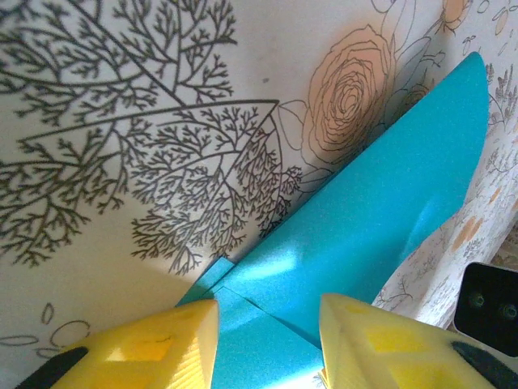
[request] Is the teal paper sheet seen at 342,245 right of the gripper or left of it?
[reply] Right.
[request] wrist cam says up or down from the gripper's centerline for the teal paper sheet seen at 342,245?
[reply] Up.
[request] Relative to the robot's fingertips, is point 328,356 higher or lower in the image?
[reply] Lower.
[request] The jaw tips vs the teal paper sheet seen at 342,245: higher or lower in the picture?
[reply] Lower.
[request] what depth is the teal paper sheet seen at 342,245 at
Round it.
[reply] 4 in.
